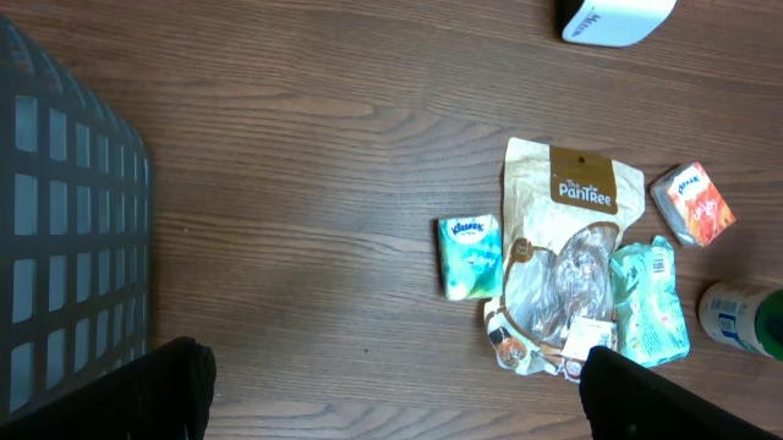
1. To approach the scanner, should a gripper at the image's centre head right or left in the picture?
A. left B. right
B
2. Does the scanner appear somewhere other than left of the photo's centre?
A. yes B. no
A
